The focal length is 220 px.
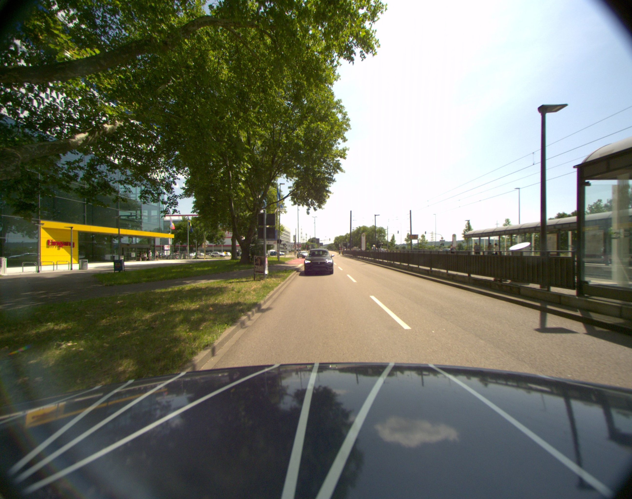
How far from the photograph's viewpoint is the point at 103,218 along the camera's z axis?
149 ft

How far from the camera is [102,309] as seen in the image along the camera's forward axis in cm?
576

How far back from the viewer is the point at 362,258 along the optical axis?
28.5 m

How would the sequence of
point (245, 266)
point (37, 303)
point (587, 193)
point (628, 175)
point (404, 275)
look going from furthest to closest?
point (245, 266) > point (404, 275) > point (37, 303) > point (587, 193) > point (628, 175)

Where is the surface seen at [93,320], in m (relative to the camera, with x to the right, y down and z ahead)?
(-4.98, 1.52, 4.95)

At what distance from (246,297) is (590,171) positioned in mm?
8981

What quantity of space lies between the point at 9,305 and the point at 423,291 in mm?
14777

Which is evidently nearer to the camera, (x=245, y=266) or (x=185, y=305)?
(x=185, y=305)

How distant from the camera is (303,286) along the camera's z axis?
10.3 meters

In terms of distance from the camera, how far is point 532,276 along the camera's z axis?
5.72 metres

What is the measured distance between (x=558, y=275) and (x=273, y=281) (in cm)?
1025

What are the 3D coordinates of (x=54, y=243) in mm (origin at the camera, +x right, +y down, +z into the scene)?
(-30904, -1000, 26118)

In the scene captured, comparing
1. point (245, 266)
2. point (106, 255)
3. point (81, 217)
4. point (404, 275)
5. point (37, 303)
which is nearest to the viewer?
point (37, 303)

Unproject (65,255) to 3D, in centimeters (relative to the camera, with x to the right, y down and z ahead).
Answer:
(-3130, 48, 2755)

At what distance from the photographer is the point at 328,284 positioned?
1062 cm

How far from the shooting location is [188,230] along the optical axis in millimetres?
51616

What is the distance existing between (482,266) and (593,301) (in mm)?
3083

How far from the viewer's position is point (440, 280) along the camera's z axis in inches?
389

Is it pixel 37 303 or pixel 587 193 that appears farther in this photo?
pixel 37 303

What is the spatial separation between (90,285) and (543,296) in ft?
62.3

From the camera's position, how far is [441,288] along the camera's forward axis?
8.78m

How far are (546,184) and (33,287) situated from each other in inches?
860
